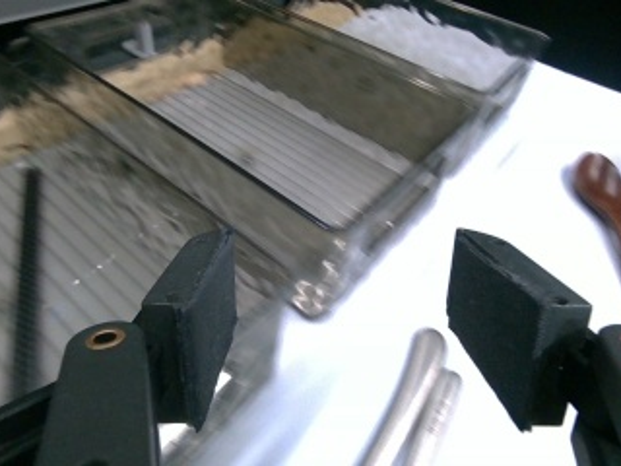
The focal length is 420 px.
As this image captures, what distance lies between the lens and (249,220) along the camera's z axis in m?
0.218

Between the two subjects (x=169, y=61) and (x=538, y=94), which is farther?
(x=538, y=94)

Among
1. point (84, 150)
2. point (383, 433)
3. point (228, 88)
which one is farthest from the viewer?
point (228, 88)

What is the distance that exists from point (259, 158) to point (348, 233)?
16.6 cm

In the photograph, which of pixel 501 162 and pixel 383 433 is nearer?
pixel 383 433

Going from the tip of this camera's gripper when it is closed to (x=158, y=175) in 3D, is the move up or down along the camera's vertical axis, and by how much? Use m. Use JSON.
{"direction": "up", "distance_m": 0.034}

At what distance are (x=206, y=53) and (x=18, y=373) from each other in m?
0.307

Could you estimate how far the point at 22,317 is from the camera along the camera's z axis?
217 millimetres

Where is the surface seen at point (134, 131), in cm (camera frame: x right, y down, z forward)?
(-10.4, -6.0, 24.7)

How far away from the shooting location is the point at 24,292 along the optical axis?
0.227m

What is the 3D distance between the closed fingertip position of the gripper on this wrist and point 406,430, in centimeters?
12.9

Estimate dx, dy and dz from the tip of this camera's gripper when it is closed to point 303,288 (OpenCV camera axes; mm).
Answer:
(-12, 21, 107)

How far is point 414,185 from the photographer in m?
0.223

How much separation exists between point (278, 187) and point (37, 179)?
165mm

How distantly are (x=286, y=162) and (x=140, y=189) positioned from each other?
139mm

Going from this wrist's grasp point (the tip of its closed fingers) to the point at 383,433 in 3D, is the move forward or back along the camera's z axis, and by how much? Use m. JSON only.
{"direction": "forward", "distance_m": 0.083}

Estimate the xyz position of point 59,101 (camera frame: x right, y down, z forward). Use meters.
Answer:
(-0.135, -0.070, 0.224)

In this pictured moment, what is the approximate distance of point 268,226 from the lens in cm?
20.9

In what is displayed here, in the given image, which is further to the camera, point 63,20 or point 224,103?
point 224,103

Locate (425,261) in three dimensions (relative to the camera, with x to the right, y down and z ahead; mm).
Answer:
(76, 19, 278)

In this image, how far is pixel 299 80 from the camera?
1.175 feet

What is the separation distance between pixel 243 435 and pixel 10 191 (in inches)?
8.76

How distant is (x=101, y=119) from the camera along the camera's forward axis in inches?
10.47

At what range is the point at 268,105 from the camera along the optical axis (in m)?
0.381

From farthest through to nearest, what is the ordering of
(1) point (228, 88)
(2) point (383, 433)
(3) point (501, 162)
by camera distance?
(1) point (228, 88)
(3) point (501, 162)
(2) point (383, 433)

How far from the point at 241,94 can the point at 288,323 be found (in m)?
0.241

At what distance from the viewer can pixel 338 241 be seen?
184mm
